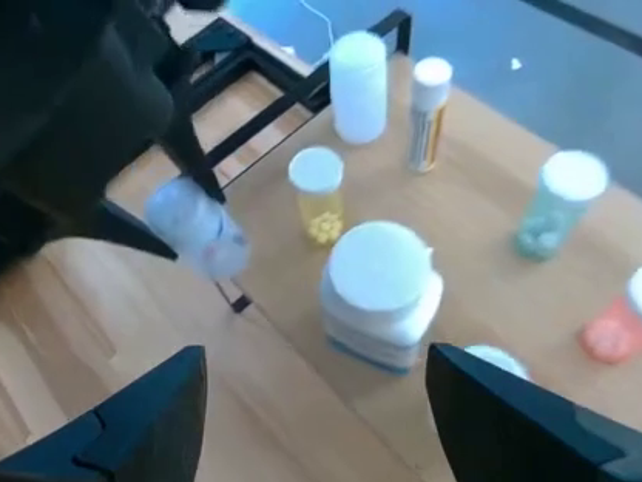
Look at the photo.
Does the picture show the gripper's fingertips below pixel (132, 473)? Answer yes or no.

no

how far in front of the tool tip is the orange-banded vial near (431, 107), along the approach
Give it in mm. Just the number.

177

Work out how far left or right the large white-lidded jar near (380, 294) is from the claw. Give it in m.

0.028 right

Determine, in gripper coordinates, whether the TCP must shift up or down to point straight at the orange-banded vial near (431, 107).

up

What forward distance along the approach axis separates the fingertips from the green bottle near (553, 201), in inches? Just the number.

5.2

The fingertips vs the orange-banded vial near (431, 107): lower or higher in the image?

lower

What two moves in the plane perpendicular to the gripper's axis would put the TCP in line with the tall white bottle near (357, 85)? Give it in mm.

35 right, 59 up

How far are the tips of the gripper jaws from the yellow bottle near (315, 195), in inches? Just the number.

6.0

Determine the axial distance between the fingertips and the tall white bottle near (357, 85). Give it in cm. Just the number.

21.0

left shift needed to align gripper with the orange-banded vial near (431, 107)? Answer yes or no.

no

